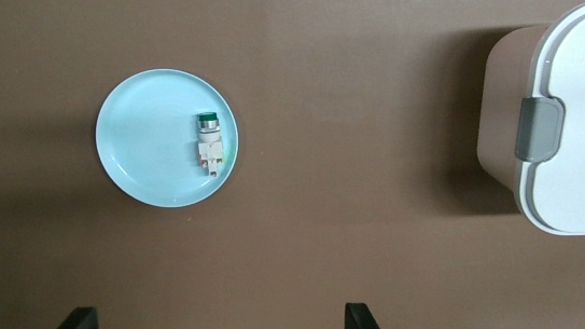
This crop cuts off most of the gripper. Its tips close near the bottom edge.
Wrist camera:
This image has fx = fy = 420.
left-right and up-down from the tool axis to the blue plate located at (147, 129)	left: 126 mm, then up: 63 mm
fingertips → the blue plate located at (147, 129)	417 mm
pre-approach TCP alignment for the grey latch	right: 295 mm, then up: 67 mm
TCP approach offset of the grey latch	249 mm
